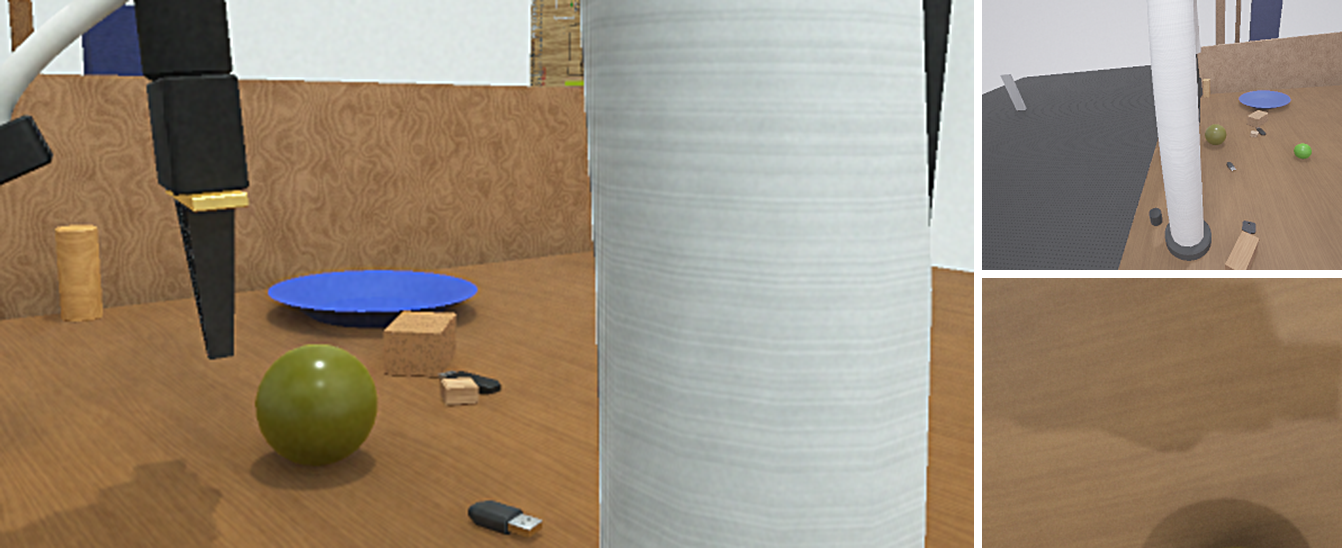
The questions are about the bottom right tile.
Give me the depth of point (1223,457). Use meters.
Depth: 0.179 meters.
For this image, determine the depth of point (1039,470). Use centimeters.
I'd estimate 19.0 centimeters.
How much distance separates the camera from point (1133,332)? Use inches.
6.6 inches or so.
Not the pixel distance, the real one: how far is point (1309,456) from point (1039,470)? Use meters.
Roughly 0.095 meters.
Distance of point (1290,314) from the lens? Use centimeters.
Point (1290,314) sits about 15.7 centimeters away.
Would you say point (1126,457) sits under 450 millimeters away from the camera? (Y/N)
Y
